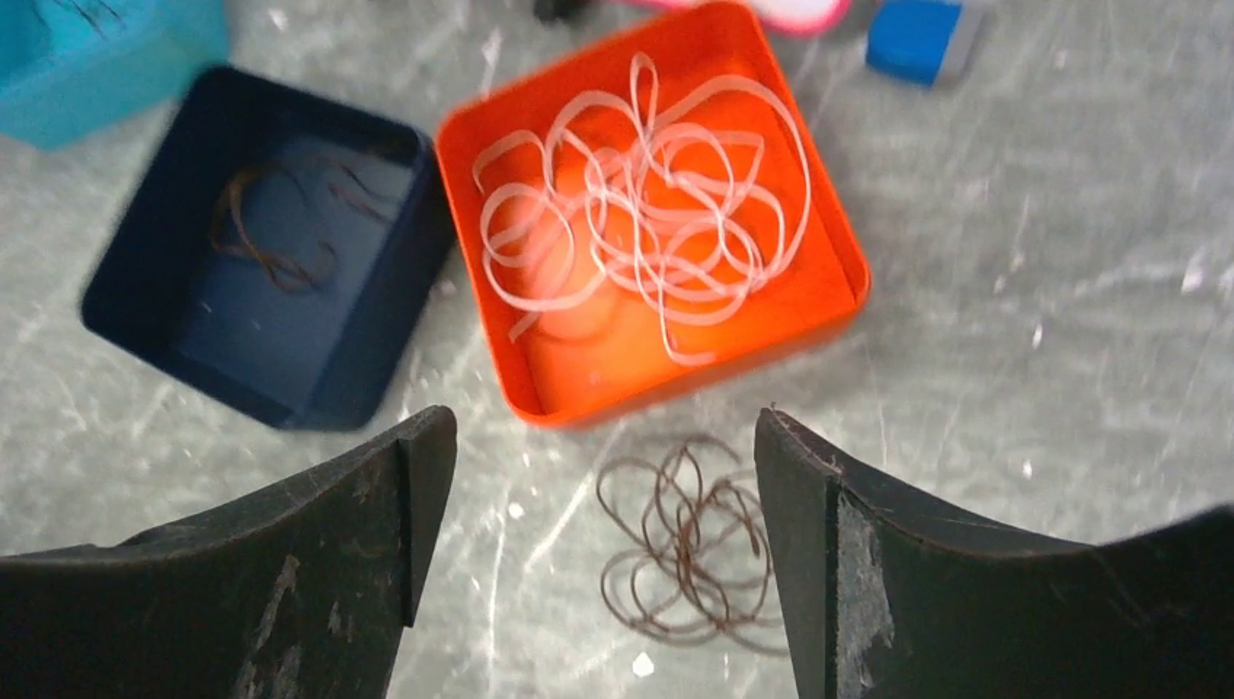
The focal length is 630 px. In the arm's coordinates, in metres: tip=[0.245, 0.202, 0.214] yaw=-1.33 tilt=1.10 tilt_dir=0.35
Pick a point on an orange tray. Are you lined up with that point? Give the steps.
Orange tray: at (584, 367)
Going straight down, the gripper lands at: (701, 461)
Gap right in the image ≈ -0.065 m
Gap up in the image ≈ 0.053 m
Image right, in the arm's axes = (cos(yaw), sin(yaw)) = (cos(-1.33), sin(-1.33)) = (0.238, -0.971)
Image up, in the arm's axes = (-sin(yaw), cos(yaw)) = (0.971, 0.238)
Move = gap right * image right + gap up * image up = -0.065 * (0.238, -0.971) + 0.053 * (0.971, 0.238) = (0.036, 0.076) m
Target = tip + move = (0.245, 0.202) + (0.036, 0.076) = (0.281, 0.278) m
Distance to move = sqrt(0.036^2 + 0.076^2) = 0.084 m
Lined up (within 0.02 m)? 0.084 >= 0.02, so no
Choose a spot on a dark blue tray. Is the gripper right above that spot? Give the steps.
Dark blue tray: at (288, 353)
Going straight down, the gripper lands at: (701, 461)
Gap right in the image ≈ -0.265 m
Gap up in the image ≈ 0.071 m
Image right, in the arm's axes = (cos(yaw), sin(yaw)) = (cos(-1.33), sin(-1.33)) = (0.238, -0.971)
Image up, in the arm's axes = (-sin(yaw), cos(yaw)) = (0.971, 0.238)
Move = gap right * image right + gap up * image up = -0.265 * (0.238, -0.971) + 0.071 * (0.971, 0.238) = (0.006, 0.274) m
Target = tip + move = (0.245, 0.202) + (0.006, 0.274) = (0.251, 0.476) m
Distance to move = sqrt(0.006^2 + 0.274^2) = 0.274 m
Lined up (within 0.02 m)? 0.274 >= 0.02, so no
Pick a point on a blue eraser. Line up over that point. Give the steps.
Blue eraser: at (923, 29)
Going straight down, the gripper lands at: (701, 461)
Gap right in the image ≈ 0.128 m
Gap up in the image ≈ 0.224 m
Image right, in the arm's axes = (cos(yaw), sin(yaw)) = (cos(-1.33), sin(-1.33)) = (0.238, -0.971)
Image up, in the arm's axes = (-sin(yaw), cos(yaw)) = (0.971, 0.238)
Move = gap right * image right + gap up * image up = 0.128 * (0.238, -0.971) + 0.224 * (0.971, 0.238) = (0.248, -0.071) m
Target = tip + move = (0.245, 0.202) + (0.248, -0.071) = (0.493, 0.131) m
Distance to move = sqrt(0.248^2 + (-0.071)^2) = 0.258 m
Lined up before the move (within 0.02 m)? 0.258 >= 0.02, so no
